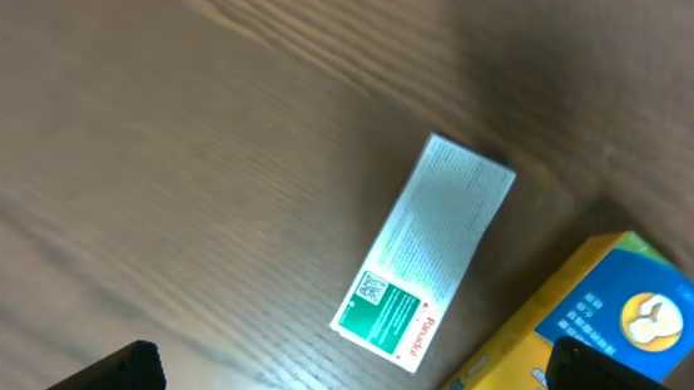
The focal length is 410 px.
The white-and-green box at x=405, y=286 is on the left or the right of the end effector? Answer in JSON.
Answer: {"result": "right"}
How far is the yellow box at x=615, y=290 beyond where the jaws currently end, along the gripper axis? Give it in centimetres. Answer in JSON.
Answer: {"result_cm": 8.7}
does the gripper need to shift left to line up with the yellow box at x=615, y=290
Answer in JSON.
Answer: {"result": false}
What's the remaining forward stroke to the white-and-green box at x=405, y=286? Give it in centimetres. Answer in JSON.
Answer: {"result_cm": 10.8}
